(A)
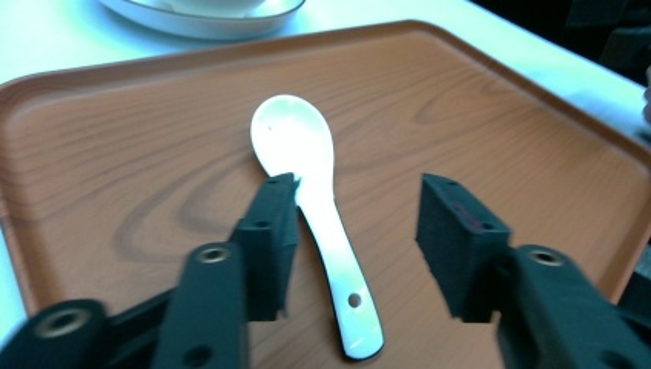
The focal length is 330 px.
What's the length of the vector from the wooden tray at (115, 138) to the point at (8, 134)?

45 mm

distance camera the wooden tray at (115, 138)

174 mm

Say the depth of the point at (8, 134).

160 mm

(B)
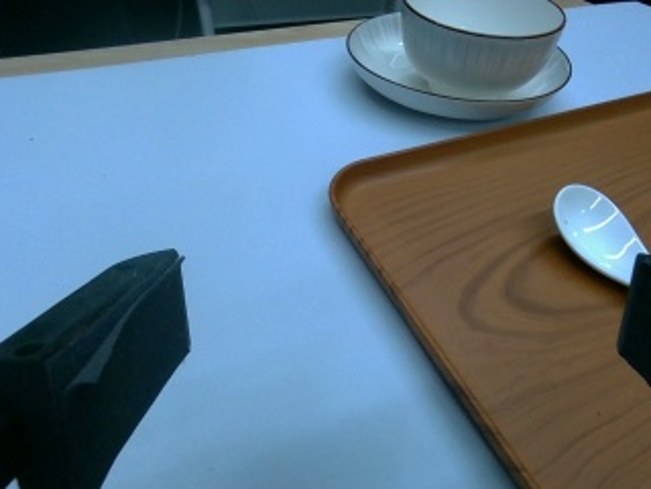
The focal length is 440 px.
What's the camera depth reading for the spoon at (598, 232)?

227 mm

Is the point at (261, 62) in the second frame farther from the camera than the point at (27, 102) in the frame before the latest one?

yes

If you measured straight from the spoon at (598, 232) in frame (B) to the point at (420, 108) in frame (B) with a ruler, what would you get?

150 mm

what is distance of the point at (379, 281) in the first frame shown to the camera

152 mm

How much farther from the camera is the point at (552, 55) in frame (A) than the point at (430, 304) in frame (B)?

211 mm

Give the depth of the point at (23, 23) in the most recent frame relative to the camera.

1434 mm

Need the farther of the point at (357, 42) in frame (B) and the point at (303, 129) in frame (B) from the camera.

the point at (357, 42) in frame (B)

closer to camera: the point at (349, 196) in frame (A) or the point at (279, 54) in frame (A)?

the point at (349, 196) in frame (A)

